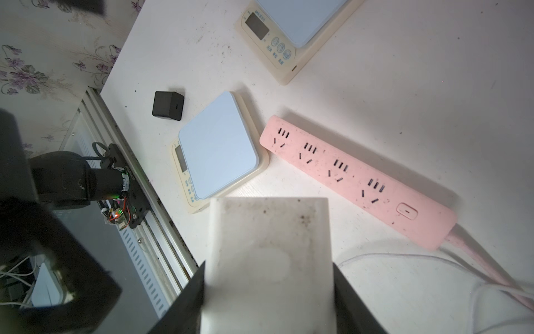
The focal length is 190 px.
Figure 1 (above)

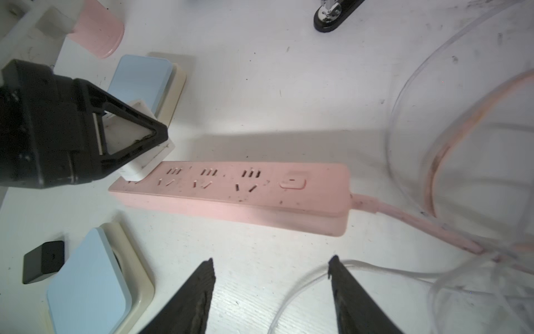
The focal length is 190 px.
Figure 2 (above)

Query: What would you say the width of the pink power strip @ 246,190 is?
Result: Around 4.6 centimeters
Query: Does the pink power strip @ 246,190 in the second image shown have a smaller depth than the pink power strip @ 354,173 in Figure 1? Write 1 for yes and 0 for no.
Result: 1
